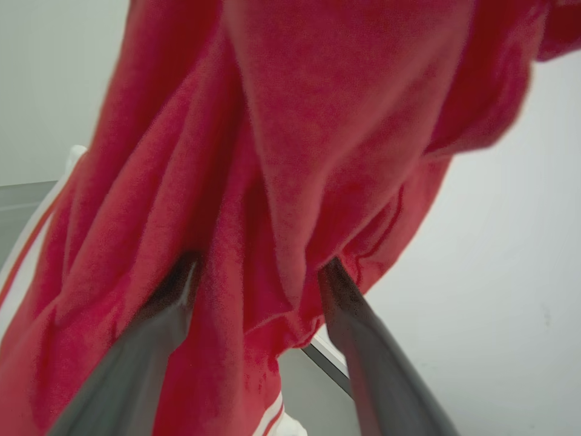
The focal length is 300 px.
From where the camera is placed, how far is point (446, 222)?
0.56 m

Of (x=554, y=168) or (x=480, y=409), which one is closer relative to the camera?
(x=554, y=168)

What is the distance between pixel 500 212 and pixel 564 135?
0.446 feet

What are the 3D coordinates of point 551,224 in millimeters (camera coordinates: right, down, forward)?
(400, 10, 476)

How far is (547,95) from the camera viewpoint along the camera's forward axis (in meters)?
0.46

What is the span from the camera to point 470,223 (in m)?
0.54

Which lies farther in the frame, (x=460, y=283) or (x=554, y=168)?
(x=460, y=283)

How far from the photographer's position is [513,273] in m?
0.51

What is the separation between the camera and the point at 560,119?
1.496 ft

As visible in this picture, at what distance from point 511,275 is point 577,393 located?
8.53 inches

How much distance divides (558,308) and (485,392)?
8.15 inches

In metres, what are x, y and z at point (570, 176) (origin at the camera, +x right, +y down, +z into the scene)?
(0.409, -0.060, 0.457)

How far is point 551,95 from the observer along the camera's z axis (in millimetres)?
458

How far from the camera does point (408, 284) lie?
611 millimetres

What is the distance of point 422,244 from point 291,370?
1.321 feet

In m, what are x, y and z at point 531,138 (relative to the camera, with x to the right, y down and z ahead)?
(0.364, -0.119, 0.478)

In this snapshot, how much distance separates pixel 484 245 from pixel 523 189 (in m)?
0.10

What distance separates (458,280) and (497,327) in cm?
10.3

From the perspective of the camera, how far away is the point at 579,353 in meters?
0.47

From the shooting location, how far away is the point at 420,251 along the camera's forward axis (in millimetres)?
590
